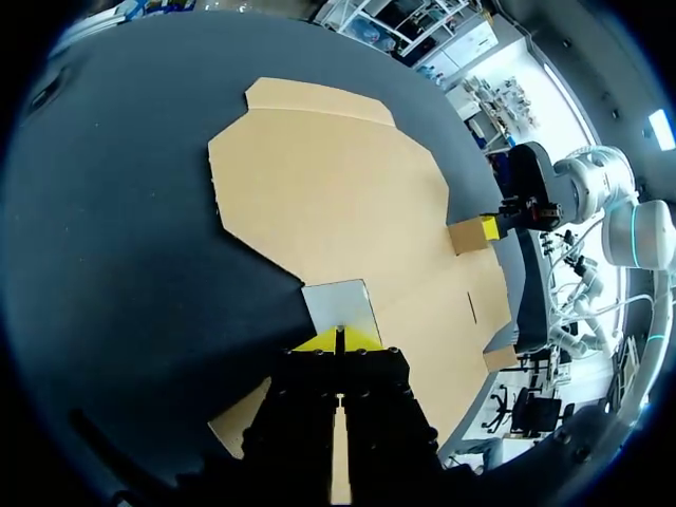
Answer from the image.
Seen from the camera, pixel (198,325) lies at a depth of nine centimetres.
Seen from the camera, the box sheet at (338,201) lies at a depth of sixteen centimetres.
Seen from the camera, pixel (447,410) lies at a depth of sixteen centimetres.
